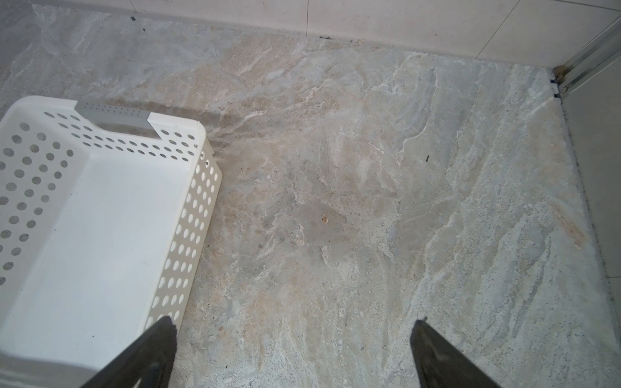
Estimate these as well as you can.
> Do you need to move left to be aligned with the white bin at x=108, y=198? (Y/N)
Y
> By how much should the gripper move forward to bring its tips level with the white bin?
19.4 centimetres or so.
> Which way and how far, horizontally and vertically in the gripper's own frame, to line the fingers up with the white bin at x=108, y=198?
Go 26.2 centimetres to the left and 3.9 centimetres down.
